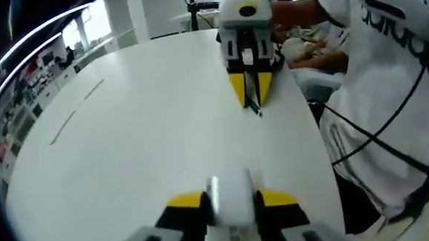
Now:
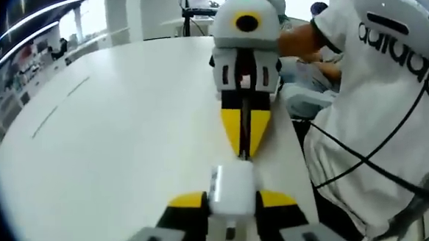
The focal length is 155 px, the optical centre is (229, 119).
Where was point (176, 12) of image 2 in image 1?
[182, 8]
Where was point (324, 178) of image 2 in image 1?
[340, 155]
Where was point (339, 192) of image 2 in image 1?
[354, 170]
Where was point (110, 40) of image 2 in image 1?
[116, 43]
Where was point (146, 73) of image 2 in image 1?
[161, 69]
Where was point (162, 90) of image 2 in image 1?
[179, 83]
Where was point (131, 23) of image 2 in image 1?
[136, 24]
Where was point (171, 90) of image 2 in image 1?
[187, 82]
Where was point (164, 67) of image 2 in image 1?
[177, 62]
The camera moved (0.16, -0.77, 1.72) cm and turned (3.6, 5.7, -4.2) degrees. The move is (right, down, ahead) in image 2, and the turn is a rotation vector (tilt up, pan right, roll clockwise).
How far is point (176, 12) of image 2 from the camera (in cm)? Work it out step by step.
Match in image 1: (182, 8)
Lens distortion: too large to triangulate
Depth ≈ 366.2 cm
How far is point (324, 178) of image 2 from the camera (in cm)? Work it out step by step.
Match in image 1: (340, 155)
Lens distortion: too large to triangulate
Depth ≈ 26.3 cm
